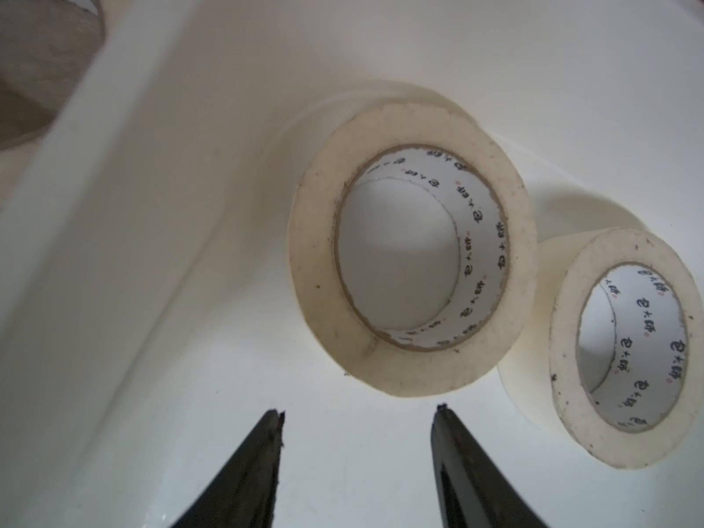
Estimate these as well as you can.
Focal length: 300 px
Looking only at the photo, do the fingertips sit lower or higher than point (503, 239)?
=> lower
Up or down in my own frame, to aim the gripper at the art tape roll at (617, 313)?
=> down
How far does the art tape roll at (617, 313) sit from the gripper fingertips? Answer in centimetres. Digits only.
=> 19.2
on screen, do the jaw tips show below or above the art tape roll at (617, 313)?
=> below
